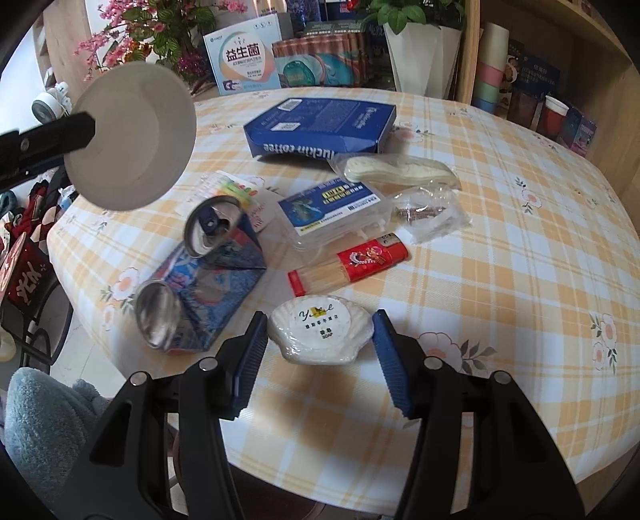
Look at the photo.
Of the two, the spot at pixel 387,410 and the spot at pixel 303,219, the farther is the spot at pixel 303,219.
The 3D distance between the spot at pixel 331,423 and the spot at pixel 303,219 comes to 13.1 cm.
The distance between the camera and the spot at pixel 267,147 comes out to 22.9 cm.
